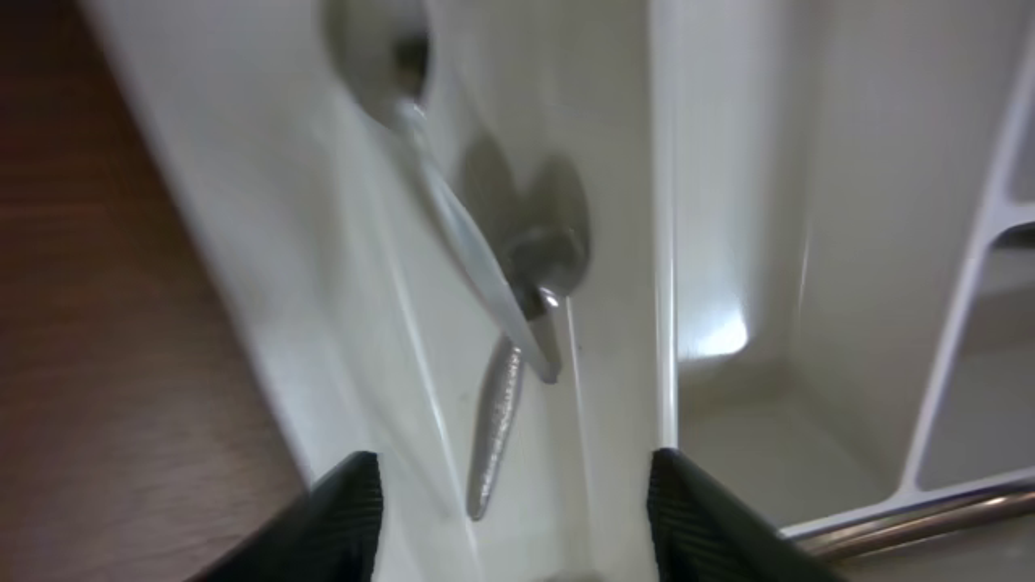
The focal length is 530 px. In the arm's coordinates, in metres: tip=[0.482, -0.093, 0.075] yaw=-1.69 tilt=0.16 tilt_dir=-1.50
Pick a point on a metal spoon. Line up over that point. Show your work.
Metal spoon: pixel (547, 256)
Spot straight below the gripper: (477, 295)
Gap right in the picture ≈ 0.020 m
Gap up in the picture ≈ 0.015 m
Picture right, in the arm's axes = (cos(yaw), sin(yaw)) = (cos(-1.69), sin(-1.69)) = (-0.119, -0.993)
Picture up, in the arm's axes = (-sin(yaw), cos(yaw)) = (0.993, -0.119)
Move = gap right × picture right + gap up × picture up = 0.020 × (-0.119, -0.993) + 0.015 × (0.993, -0.119) = (0.013, -0.022) m
New position = tip + move = (0.482, -0.093) + (0.013, -0.022) = (0.495, -0.115) m
Length of the move = √(0.013² + (-0.022)²) = 0.026 m
Lined up before the move (within 0.02 m)? 0.026 ≥ 0.02, so no
